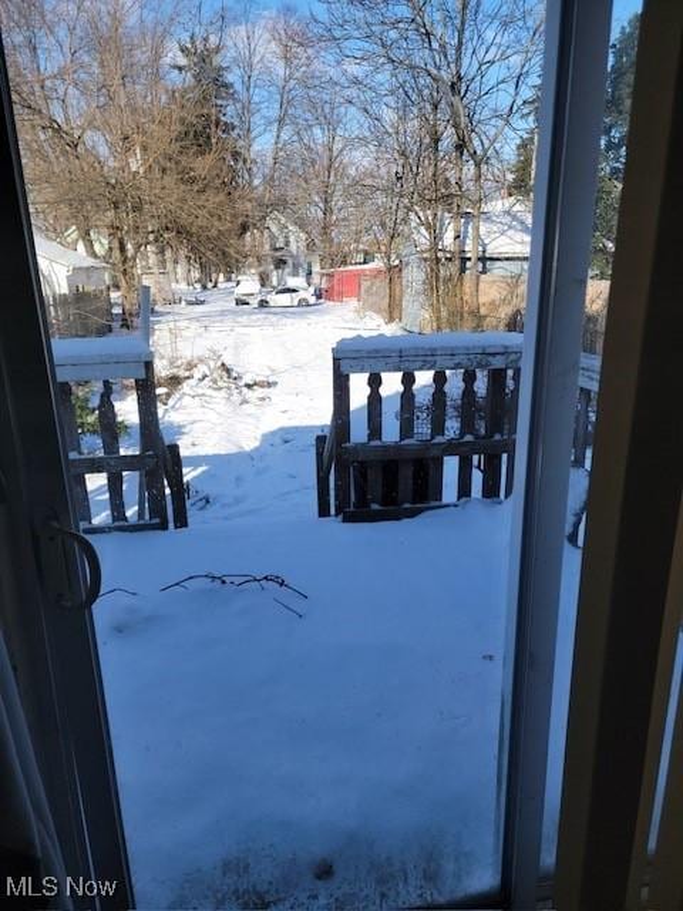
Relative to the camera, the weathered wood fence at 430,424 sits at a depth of 3.38 meters.
